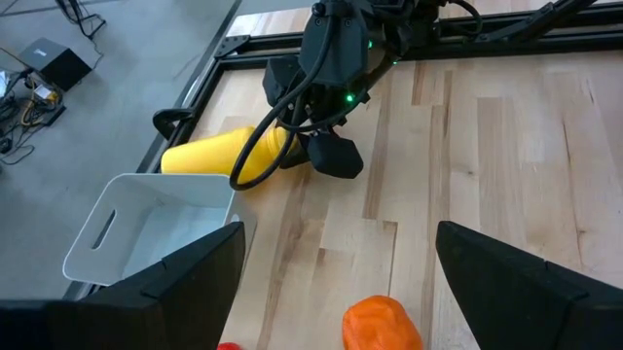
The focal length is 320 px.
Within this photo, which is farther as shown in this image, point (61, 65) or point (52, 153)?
point (61, 65)

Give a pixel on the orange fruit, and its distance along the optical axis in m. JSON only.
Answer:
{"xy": [382, 324], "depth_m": 0.263}

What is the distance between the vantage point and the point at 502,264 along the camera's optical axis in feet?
0.246

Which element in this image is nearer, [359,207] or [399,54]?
[399,54]

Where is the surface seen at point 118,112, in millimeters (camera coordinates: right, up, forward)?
(-1407, 473, 2242)

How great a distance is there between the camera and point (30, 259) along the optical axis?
1723 millimetres

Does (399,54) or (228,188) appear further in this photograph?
(228,188)

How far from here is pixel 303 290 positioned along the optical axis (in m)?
0.356

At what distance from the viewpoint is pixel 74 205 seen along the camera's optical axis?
73.22 inches

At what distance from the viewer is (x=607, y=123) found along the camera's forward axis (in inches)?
14.35

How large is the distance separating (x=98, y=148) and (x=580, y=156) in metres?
2.463

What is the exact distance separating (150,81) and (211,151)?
2333mm

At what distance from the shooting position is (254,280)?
377mm

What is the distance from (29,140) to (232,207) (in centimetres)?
287.3

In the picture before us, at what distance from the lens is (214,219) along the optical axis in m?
0.435

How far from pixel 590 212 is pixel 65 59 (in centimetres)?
327.6

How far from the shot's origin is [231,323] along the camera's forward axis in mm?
357

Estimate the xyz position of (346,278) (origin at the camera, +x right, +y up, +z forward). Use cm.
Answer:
(3.5, -11.2, 35.1)
